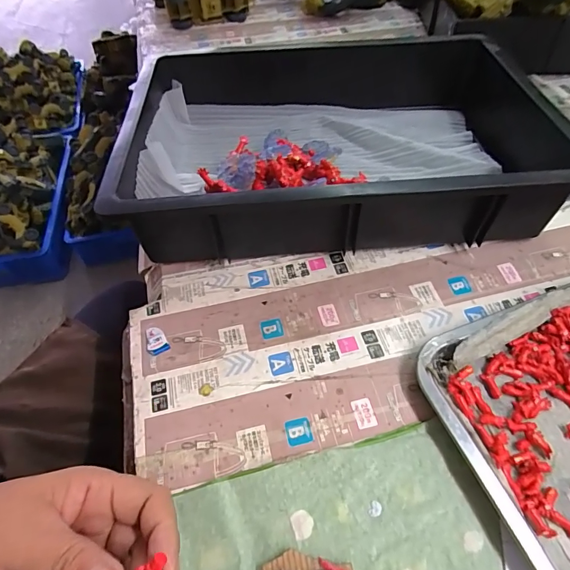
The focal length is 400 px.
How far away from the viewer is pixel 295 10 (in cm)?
85.3

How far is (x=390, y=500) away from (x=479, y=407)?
10.3cm

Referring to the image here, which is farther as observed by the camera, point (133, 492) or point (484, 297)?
point (484, 297)

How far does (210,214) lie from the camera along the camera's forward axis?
1.107 ft

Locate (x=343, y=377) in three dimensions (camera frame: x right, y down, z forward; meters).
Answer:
(0.050, 0.079, 0.337)

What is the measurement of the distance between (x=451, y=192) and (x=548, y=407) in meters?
0.192

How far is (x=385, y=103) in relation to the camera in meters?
0.576

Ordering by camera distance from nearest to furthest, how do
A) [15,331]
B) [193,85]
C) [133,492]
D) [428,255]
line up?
[133,492] < [428,255] < [193,85] < [15,331]

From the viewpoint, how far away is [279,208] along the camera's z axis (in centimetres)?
33.6

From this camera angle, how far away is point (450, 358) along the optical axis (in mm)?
330

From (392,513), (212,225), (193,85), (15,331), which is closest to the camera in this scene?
(392,513)

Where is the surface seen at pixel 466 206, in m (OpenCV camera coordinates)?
(0.164, -0.071, 0.359)

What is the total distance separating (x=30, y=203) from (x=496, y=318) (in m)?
1.479

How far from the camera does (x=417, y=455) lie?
0.300 metres

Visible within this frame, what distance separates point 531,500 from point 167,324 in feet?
1.051

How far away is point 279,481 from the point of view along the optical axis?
289mm

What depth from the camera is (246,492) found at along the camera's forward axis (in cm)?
28.5

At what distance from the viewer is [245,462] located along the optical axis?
11.77 inches

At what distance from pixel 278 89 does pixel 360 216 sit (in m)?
0.297

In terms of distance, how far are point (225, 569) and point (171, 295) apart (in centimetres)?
23.1

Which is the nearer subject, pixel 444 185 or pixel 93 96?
pixel 444 185

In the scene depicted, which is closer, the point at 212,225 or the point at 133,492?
the point at 133,492

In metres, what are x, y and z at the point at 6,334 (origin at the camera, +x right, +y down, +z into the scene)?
(-0.843, 0.149, 1.196)
